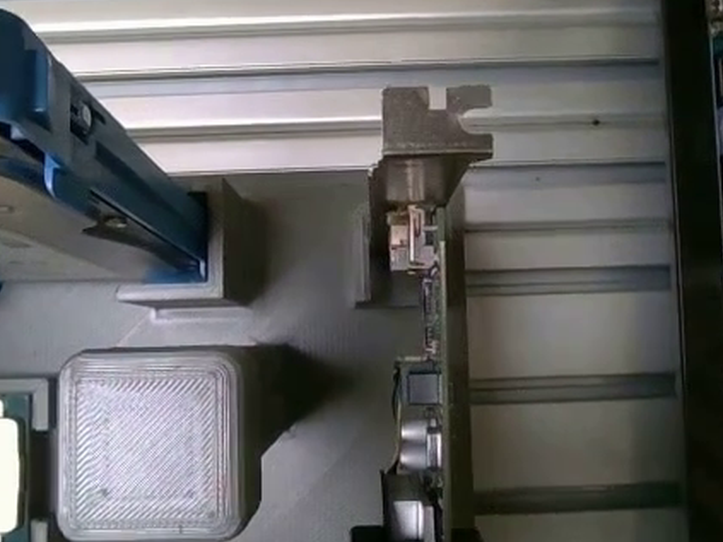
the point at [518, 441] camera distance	24.0 cm
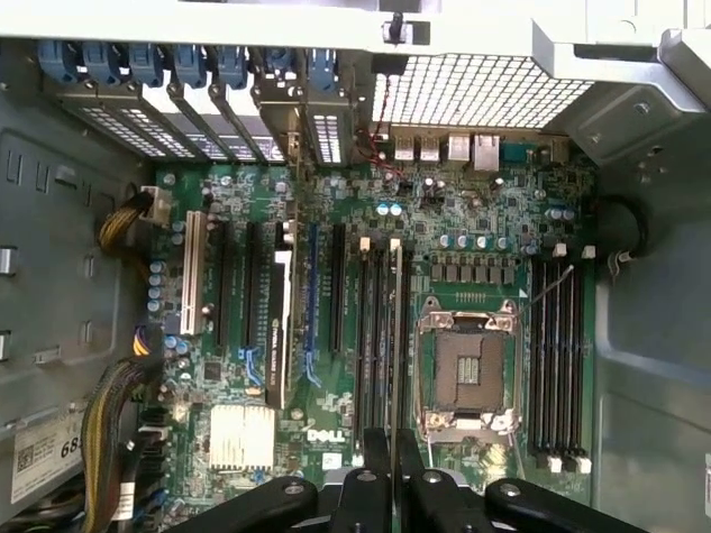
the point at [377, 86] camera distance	22.8 cm
